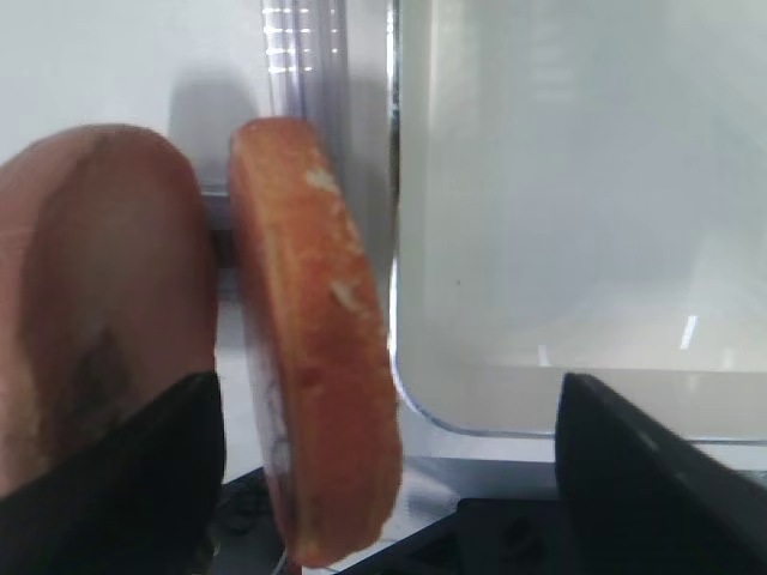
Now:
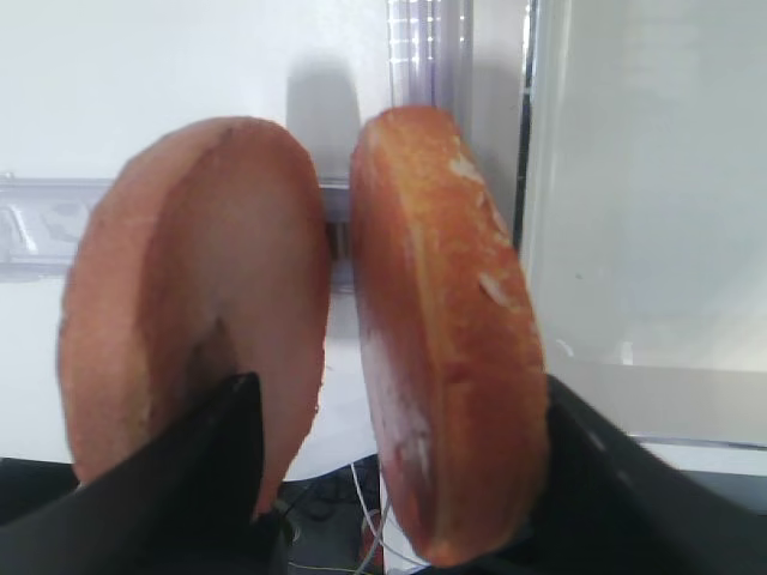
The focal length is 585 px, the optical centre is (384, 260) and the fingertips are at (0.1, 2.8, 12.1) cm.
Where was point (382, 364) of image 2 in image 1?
[259, 371]
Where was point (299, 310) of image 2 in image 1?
[186, 319]
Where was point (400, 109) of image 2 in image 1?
[265, 120]
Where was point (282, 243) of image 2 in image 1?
[165, 252]
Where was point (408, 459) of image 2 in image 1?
[277, 464]
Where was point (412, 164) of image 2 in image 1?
[269, 175]
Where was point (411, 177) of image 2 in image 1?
[267, 188]
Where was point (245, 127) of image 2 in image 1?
[120, 136]
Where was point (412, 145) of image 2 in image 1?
[271, 156]
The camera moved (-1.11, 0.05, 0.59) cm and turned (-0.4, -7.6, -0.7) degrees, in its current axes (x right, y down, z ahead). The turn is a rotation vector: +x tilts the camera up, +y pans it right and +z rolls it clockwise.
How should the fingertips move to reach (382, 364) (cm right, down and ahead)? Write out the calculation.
Same point in image 1: (259, 371)
Lens distortion: small
With the camera's turn undone = (259, 371) rotated by (0.4, 7.6, 0.7) degrees = (337, 364)
Shift in x = 337 - 382 = -45 px
Pixels from centre = 337 - 384 = -47 px
Depth = (focal length × move right - pixels from centre × move ahead) / shift = (585 × (-1.11) - (-47) × 0.59) / (-45) = (-649.35 - (-27.73)) / (-45) = -621.62 / (-45) = 13.8 cm
Right of the camera = (x - centre x) × depth / focal length = (382 - 384) × 13.8 / 585 = 0.0 cm
Down from the camera = (y - centre y) × depth / focal length = (364 - 260) × 13.8 / 585 = 2.5 cm
From the fingertips = (right, down, depth) - fingertips = (0.0, 2.5, 13.8) - (0.1, 2.8, 12.1) = (-0.1, -0.3, 1.7) cm
If I closed now, would that point be between the fingertips? no
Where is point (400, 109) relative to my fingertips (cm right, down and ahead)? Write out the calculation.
Same point in image 1: (265, 120)
Lens distortion: small
With the camera's turn undone = (265, 120) rotated by (0.4, 7.6, 0.7) degrees = (346, 117)
Shift in x = 346 - 400 = -54 px
Pixels from centre = 346 - 384 = -38 px
Depth = (focal length × move right - pixels from centre × move ahead) / shift = (585 × (-1.11) - (-38) × 0.59) / (-54) = (-649.35 - (-22.42)) / (-54) = -626.93 / (-54) = 11.6 cm
Right of the camera = (x - centre x) × depth / focal length = (400 - 384) × 11.6 / 585 = 0.3 cm
Down from the camera = (y - centre y) × depth / focal length = (109 - 260) × 11.6 / 585 = -3.0 cm
From the fingertips = (right, down, depth) - fingertips = (0.3, -3.0, 11.6) - (0.1, 2.8, 12.1) = (0.2, -5.8, -0.5) cm
If I closed now, would that point be between the fingertips? no
